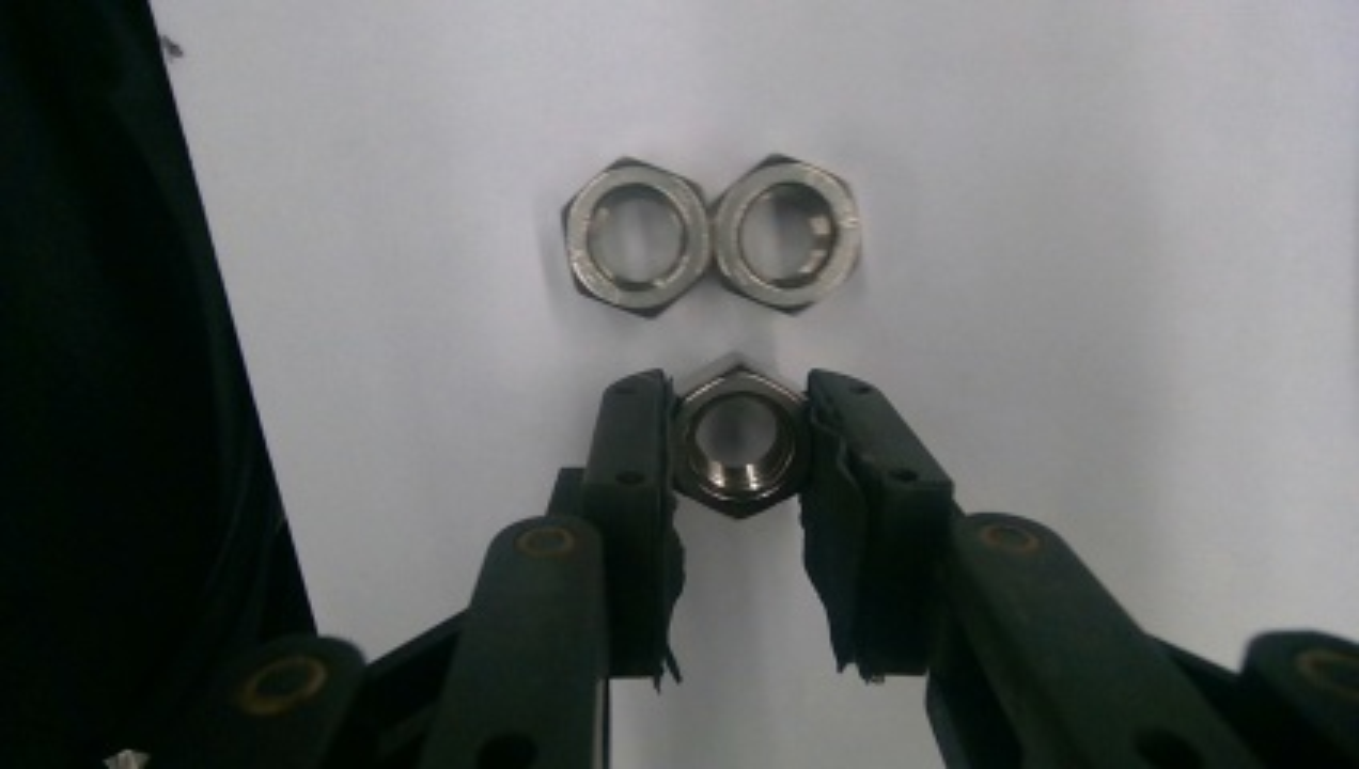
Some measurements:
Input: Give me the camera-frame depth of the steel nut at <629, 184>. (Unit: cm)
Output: 10.2 centimeters, roughly.
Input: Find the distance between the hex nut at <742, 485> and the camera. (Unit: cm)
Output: 9.7 centimeters from the camera.
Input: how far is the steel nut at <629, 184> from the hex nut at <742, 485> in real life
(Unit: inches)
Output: 1.8 inches or so.
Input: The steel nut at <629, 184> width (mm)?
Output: Around 23 millimeters across.
